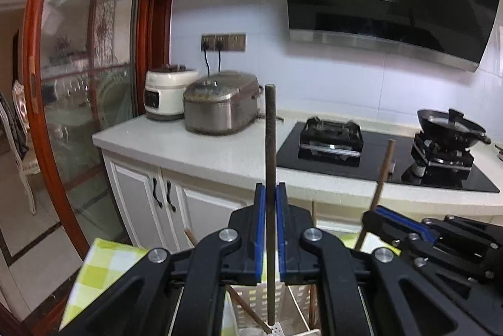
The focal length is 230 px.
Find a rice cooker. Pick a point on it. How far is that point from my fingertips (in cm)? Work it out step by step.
Where the fingertips would meet: at (271, 194), depth ≈ 13.1 cm
Rice cooker: at (222, 103), depth ≈ 78.6 cm
Forward = object depth − fingertip depth = 78.6 − 13.1 = 65.5 cm
Right of the fingertips ≈ -17.1 cm
Down from the fingertips ≈ -14.1 cm
Total distance = √(forward² + right² + down²) = √(65.5² + (-17.1)² + (-14.1)²) = 69.1 cm
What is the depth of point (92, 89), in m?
0.856
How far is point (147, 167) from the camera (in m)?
0.716
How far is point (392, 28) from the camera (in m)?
0.744
